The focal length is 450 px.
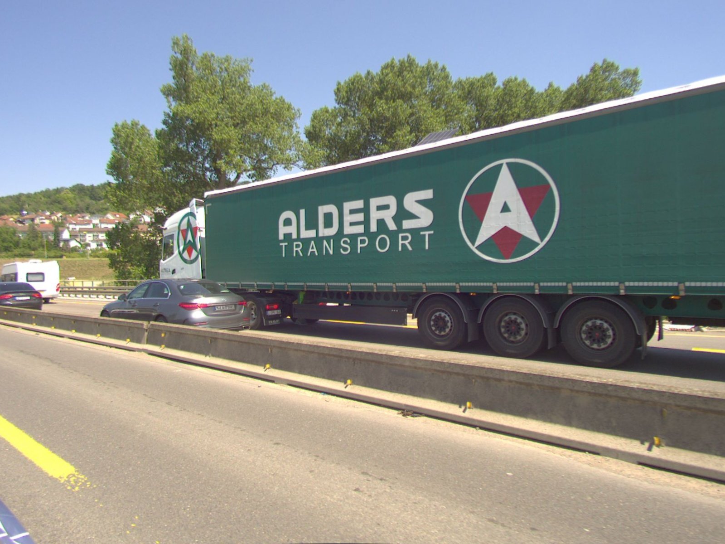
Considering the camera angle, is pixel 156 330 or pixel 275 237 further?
pixel 275 237

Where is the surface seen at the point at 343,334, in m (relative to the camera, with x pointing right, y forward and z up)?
(-0.48, 11.33, -1.52)

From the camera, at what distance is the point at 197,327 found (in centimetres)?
749

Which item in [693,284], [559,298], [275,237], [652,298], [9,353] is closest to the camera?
[693,284]

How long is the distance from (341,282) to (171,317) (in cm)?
367

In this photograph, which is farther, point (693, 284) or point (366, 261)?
point (366, 261)

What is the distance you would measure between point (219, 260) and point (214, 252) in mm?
293

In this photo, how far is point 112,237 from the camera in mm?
47304

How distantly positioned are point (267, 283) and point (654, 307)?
8476mm

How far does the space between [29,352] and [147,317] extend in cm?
233

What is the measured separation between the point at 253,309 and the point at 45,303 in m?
14.3

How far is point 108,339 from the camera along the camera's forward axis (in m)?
9.55

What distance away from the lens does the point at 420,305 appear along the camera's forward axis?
9672mm

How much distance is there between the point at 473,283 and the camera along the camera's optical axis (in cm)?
827

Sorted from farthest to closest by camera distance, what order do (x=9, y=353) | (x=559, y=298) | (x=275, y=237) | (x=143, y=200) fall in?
(x=143, y=200) > (x=275, y=237) > (x=9, y=353) > (x=559, y=298)

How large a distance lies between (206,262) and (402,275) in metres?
7.52

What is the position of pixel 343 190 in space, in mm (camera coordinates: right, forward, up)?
(-444, 10169, 1784)

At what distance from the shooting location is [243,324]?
9.20 meters

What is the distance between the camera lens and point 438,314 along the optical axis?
1155 cm

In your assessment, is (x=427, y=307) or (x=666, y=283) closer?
(x=666, y=283)

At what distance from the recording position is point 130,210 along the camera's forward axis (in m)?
45.1

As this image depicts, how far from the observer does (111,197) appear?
140ft

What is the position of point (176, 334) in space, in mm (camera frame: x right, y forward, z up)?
(-3270, 7811, -1072)
